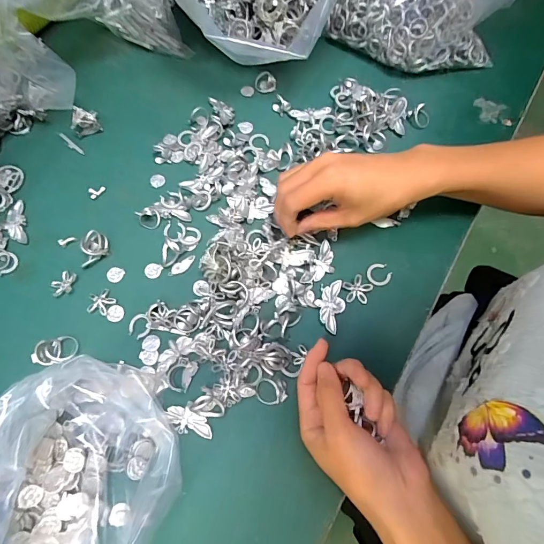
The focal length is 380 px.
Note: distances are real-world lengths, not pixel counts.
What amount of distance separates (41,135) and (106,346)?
0.25 metres

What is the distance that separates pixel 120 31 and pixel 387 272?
0.42 metres

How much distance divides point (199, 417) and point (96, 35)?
453 millimetres

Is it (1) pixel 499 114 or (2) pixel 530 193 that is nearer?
(2) pixel 530 193

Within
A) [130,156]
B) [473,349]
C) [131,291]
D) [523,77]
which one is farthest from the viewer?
[523,77]

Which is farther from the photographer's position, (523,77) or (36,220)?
(523,77)

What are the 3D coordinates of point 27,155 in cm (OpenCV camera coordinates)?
(-25.9, -12.4, 40.4)

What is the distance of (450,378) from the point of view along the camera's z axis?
335mm

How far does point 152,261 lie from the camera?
366mm

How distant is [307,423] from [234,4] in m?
0.41

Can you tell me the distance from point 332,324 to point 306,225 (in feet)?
0.30

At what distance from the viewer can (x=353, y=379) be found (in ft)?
0.89

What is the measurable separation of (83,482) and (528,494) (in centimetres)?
28.3

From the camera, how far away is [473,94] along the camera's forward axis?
1.481 ft

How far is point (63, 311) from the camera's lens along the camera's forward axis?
0.34 metres

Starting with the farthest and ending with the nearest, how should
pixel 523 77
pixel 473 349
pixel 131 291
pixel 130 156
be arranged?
pixel 523 77 > pixel 130 156 > pixel 131 291 > pixel 473 349

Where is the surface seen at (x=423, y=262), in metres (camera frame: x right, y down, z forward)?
(0.145, -0.009, 0.364)

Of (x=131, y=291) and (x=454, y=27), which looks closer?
(x=131, y=291)

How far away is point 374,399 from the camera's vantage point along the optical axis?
26.5 centimetres

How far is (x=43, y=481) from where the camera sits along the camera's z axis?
0.28 meters

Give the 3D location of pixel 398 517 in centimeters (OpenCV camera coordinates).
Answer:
(7.9, 15.3, 23.7)

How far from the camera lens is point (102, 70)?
1.475ft

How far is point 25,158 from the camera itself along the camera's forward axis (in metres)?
0.40
